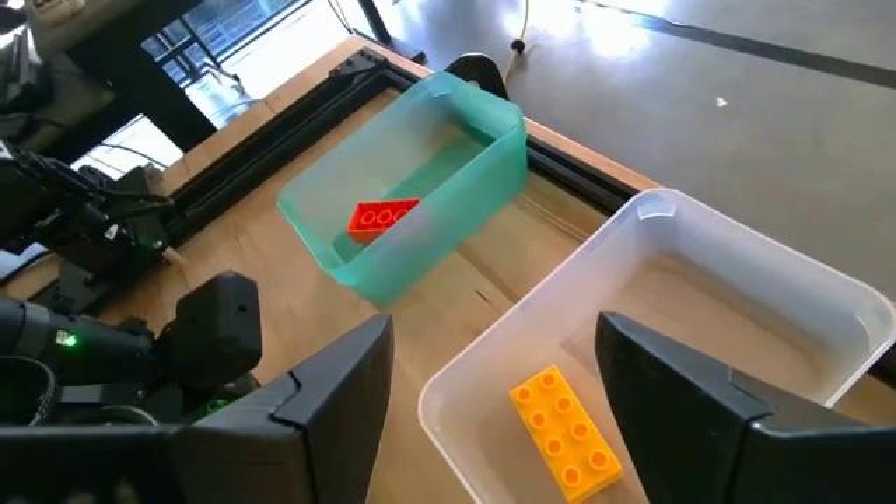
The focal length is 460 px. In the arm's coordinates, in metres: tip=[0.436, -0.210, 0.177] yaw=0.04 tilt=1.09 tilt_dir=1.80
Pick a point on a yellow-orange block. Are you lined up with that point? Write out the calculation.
Yellow-orange block: at (562, 427)
Where the gripper would land if lowered straight down: (586, 484)
Gap right in the picture: about -0.008 m
Gap up in the picture: about 0.028 m
Picture right, in the arm's axes = (cos(yaw), sin(yaw)) = (cos(0.04), sin(0.04)) = (0.999, 0.040)
Picture up, in the arm's axes = (-sin(yaw), cos(yaw)) = (-0.040, 0.999)
Move = gap right * picture right + gap up * picture up = -0.008 * (0.999, 0.040) + 0.028 * (-0.040, 0.999) = (-0.009, 0.028) m
Target = tip + move = (0.436, -0.210) + (-0.009, 0.028) = (0.427, -0.182) m
Length of the move = sqrt((-0.009)^2 + 0.028^2) = 0.029 m
Lined up (within 0.02 m)? 0.029 >= 0.02, so no
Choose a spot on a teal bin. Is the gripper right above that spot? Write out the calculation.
Teal bin: at (483, 168)
Where the gripper would land if lowered straight down: (586, 484)
Gap right in the picture: about -0.033 m
Gap up in the picture: about 0.206 m
Picture right, in the arm's axes = (cos(yaw), sin(yaw)) = (cos(0.04), sin(0.04)) = (0.999, 0.040)
Picture up, in the arm's axes = (-sin(yaw), cos(yaw)) = (-0.040, 0.999)
Move = gap right * picture right + gap up * picture up = -0.033 * (0.999, 0.040) + 0.206 * (-0.040, 0.999) = (-0.041, 0.204) m
Target = tip + move = (0.436, -0.210) + (-0.041, 0.204) = (0.395, -0.006) m
Length of the move = sqrt((-0.041)^2 + 0.204^2) = 0.208 m
Lined up (within 0.02 m)? 0.208 >= 0.02, so no
